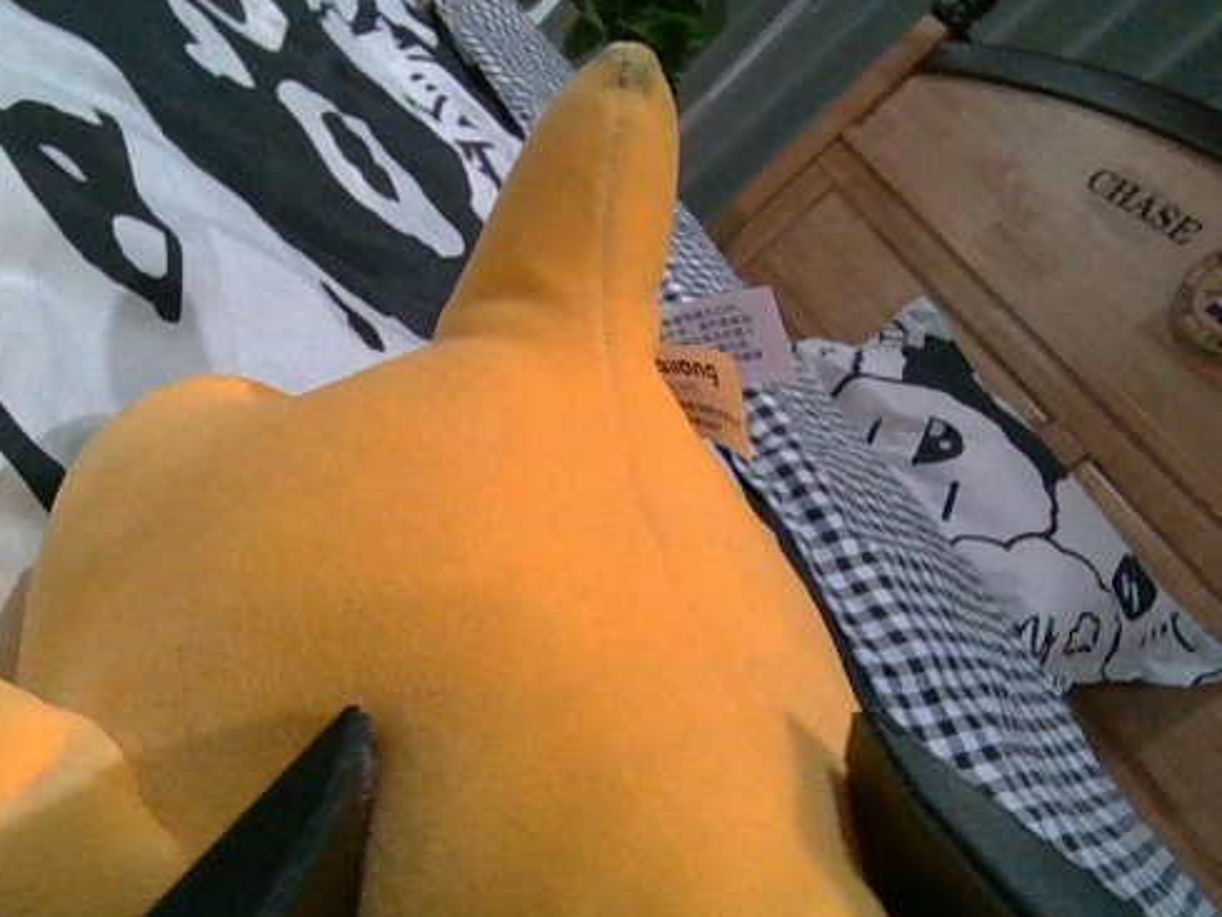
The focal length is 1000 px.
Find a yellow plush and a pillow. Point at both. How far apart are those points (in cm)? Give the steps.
Yellow plush: at (473, 535), depth ≈ 11.3 cm
Pillow: at (998, 498), depth ≈ 130.8 cm
Gap across the image ≈ 63.5 cm
Depth gap = 130.8 - 11.3 = 119.5 cm
Total distance = √(gap across the image² + depth gap²) = √(63.5² + 119.5²) = 135.3 cm
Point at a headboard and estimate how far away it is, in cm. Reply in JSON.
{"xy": [1120, 291], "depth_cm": 144.4}
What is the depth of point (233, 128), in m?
0.391
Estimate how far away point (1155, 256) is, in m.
1.425
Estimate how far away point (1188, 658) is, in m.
1.243
